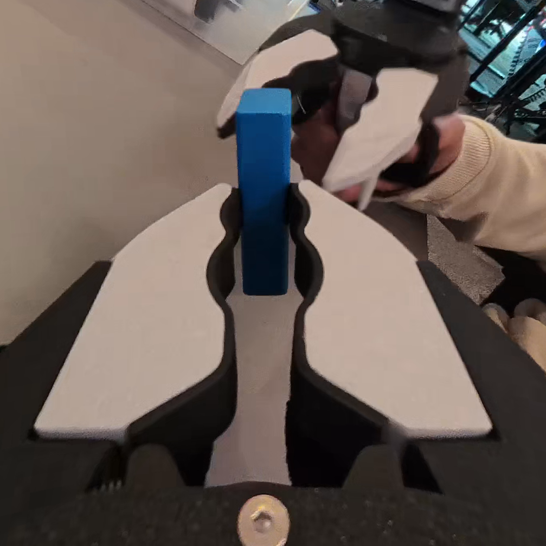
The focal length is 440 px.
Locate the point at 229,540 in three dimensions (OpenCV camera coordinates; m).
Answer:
(-0.005, 0.029, 0.052)

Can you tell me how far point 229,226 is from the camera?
0.370 feet

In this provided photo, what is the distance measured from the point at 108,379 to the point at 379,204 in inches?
14.34

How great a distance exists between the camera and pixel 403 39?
0.22 meters

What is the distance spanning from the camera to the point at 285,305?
0.27 meters

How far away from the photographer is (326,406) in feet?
0.23

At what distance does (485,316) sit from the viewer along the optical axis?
0.271ft

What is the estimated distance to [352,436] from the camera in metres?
0.07

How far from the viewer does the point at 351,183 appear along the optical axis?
0.17m

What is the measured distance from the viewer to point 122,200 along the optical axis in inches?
9.94

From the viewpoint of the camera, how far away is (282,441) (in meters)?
0.22

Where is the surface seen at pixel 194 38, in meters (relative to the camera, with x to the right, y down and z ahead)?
(-0.077, -0.232, 0.404)

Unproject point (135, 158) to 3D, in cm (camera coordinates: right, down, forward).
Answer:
(-8.9, -7.6, 27.5)
